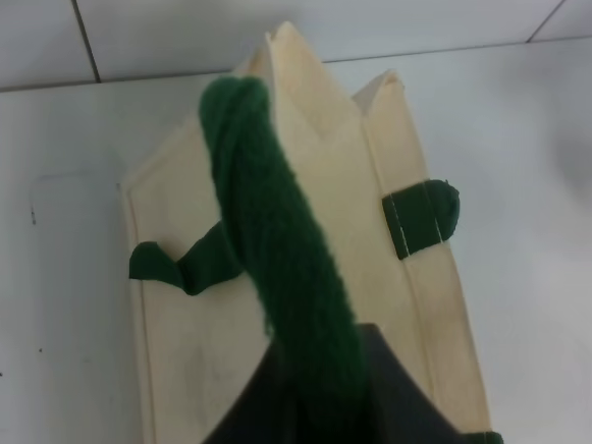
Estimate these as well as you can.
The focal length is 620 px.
> Depth estimate for the spot at pixel (28, 181), please. Report lengths in centimeters.
Approx. 49.1 cm
> Which is farther away in this picture, the spot at pixel (535, 4) or the spot at pixel (196, 231)?
The spot at pixel (535, 4)
> I'm trying to tell which is farther from the camera, the spot at pixel (506, 295) or the spot at pixel (28, 7).
The spot at pixel (506, 295)
> Estimate depth: the spot at pixel (344, 37). Report lengths in centimeters.
Approx. 52.0 cm
> What distance separates the spot at pixel (515, 218) from the camera? Report lengths in centimeters.
Approx. 54.6 cm
